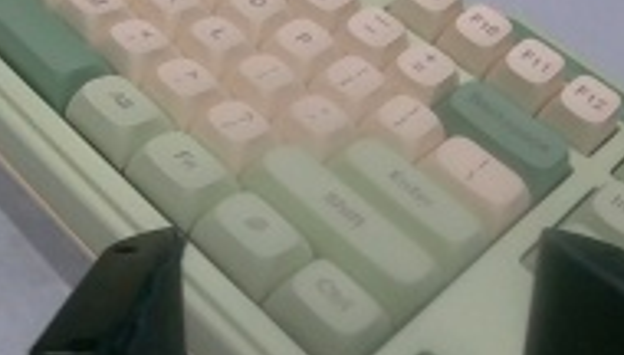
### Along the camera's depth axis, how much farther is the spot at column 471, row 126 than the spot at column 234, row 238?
0.039 m

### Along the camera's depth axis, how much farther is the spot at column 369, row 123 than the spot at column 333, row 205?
0.027 m

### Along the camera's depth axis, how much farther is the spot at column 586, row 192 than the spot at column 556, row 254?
0.092 m

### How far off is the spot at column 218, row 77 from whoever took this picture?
0.191 m

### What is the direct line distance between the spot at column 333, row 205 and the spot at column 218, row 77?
0.052 m

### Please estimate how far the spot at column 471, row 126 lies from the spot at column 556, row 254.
0.095 m

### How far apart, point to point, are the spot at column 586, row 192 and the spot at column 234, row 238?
0.097 m

